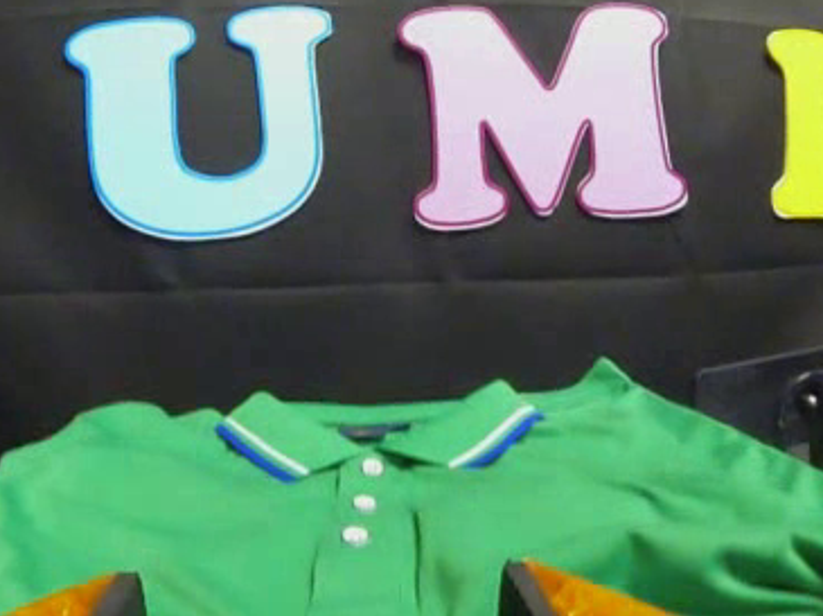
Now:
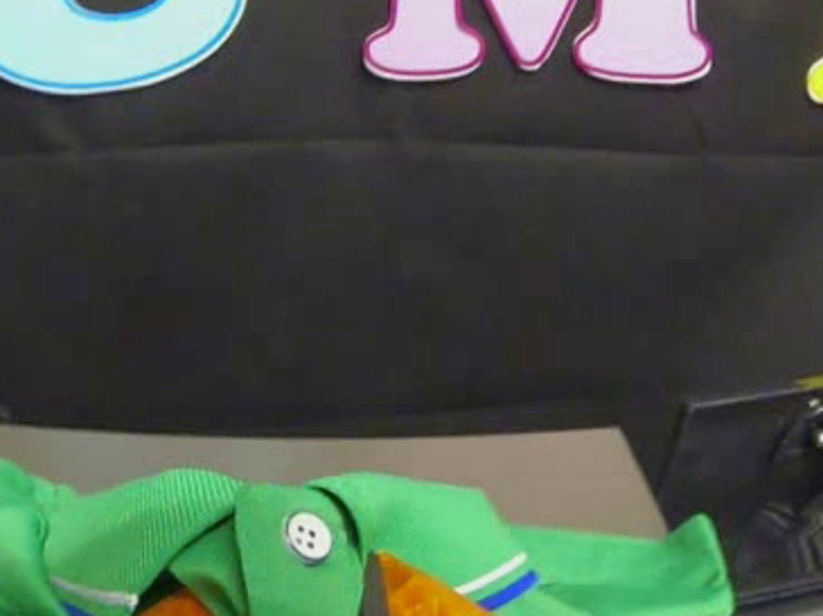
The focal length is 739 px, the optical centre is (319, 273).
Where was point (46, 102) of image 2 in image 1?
[159, 247]
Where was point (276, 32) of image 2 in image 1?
[345, 192]
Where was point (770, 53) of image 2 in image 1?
[735, 178]
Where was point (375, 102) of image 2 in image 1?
[425, 250]
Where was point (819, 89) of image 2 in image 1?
[782, 205]
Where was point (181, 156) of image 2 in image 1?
[271, 292]
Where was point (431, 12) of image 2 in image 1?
[464, 173]
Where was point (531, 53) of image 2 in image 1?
[543, 201]
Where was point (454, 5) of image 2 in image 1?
[481, 166]
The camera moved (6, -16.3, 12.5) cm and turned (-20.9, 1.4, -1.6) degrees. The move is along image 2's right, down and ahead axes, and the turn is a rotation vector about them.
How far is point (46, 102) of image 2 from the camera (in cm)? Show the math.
In image 1: (159, 247)
Lens distortion: too large to triangulate
Depth ~ 68.1 cm
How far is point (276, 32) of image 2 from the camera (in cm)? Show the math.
In image 1: (345, 192)
Lens distortion: too large to triangulate
Depth ~ 66.3 cm
